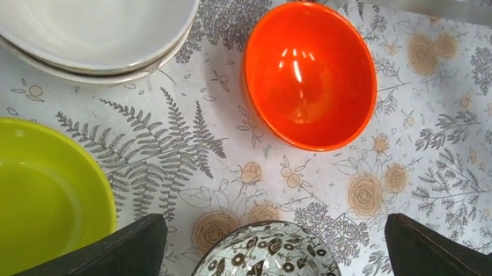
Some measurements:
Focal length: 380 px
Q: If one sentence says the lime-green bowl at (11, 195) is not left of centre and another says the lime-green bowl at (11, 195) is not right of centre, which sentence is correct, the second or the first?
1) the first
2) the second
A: 2)
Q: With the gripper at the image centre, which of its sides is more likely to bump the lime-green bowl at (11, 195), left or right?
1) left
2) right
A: 1)
